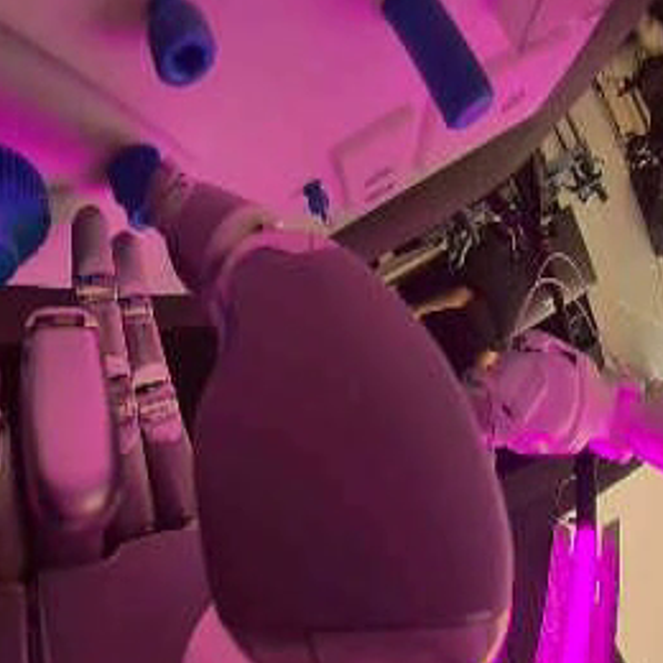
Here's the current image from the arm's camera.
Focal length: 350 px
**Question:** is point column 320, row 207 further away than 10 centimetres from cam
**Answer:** yes

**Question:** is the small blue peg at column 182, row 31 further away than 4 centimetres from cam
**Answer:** yes

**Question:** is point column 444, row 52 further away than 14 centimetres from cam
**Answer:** no

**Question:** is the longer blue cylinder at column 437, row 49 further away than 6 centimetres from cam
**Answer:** yes

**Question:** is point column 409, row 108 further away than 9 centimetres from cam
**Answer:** yes

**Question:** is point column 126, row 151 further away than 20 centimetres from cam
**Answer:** no

